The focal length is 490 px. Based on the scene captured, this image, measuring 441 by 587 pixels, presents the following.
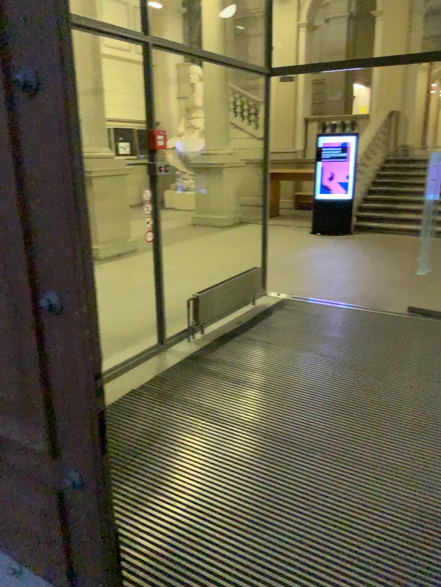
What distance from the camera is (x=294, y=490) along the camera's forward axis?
234 cm

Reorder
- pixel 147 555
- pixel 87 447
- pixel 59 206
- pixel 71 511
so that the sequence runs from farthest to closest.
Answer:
pixel 147 555 > pixel 71 511 > pixel 87 447 > pixel 59 206

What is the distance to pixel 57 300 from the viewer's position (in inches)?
48.4

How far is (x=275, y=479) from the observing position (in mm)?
2428

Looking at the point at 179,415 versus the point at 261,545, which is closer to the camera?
the point at 261,545

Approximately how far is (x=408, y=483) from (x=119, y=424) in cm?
162

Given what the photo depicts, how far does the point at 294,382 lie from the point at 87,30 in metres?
2.67

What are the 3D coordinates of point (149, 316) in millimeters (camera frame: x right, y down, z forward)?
(-679, 285, 4723)

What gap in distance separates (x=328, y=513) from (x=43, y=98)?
2.02 m

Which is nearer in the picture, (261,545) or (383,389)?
(261,545)

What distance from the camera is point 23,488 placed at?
61.5 inches

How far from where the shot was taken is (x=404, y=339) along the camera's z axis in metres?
4.15

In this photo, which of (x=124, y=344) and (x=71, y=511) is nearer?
(x=71, y=511)

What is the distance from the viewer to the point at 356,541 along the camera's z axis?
6.68 feet

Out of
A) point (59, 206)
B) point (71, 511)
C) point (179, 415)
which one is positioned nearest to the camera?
point (59, 206)

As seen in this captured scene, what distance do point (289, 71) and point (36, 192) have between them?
13.9 feet

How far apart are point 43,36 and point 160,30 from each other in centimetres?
298

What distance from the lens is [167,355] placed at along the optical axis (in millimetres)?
3898

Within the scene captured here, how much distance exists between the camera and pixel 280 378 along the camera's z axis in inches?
138

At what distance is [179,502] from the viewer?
2.28 metres

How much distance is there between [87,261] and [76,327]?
175 millimetres

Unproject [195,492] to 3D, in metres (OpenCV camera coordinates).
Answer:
(-0.12, 0.99, 2.34)

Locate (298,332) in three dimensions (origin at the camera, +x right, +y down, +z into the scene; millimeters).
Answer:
(702, 404, 4336)
